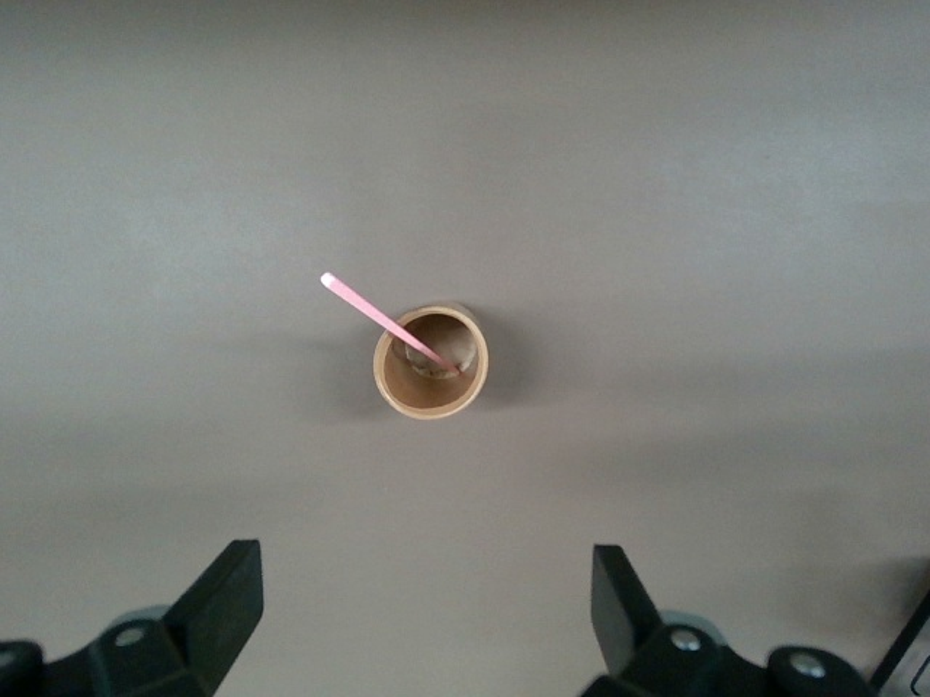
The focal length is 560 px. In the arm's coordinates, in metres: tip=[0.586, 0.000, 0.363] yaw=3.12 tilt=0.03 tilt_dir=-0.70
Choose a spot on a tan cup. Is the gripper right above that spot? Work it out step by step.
Tan cup: pixel (414, 385)
Spot straight below the gripper: (457, 399)
Error right in the image ≈ -0.037 m
Error up in the image ≈ 0.001 m
Image right, in the arm's axes = (cos(yaw), sin(yaw)) = (cos(3.12), sin(3.12)) = (-1.000, 0.022)
Image up, in the arm's axes = (-sin(yaw), cos(yaw)) = (-0.022, -1.000)
Move = error right × image right + error up × image up = -0.037 × (-1.000, 0.022) + 0.001 × (-0.022, -1.000) = (0.037, -0.002) m
Goal = tip + move = (0.586, 0.000) + (0.037, -0.002) = (0.623, -0.002) m
Length of the move = √(0.037² + (-0.002)²) = 0.037 m
Lined up (within 0.02 m)? 0.037 ≥ 0.02, so no
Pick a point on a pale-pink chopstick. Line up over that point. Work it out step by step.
Pale-pink chopstick: pixel (385, 323)
Spot straight below the gripper: (457, 399)
Error right in the image ≈ -0.046 m
Error up in the image ≈ 0.057 m
Image right, in the arm's axes = (cos(yaw), sin(yaw)) = (cos(3.12), sin(3.12)) = (-1.000, 0.022)
Image up, in the arm's axes = (-sin(yaw), cos(yaw)) = (-0.022, -1.000)
Move = error right × image right + error up × image up = -0.046 × (-1.000, 0.022) + 0.057 × (-0.022, -1.000) = (0.045, -0.058) m
Goal = tip + move = (0.586, 0.000) + (0.045, -0.058) = (0.631, -0.058) m
Length of the move = √(0.045² + (-0.058)²) = 0.073 m
Already lined up (within 0.02 m)? 0.073 ≥ 0.02, so no
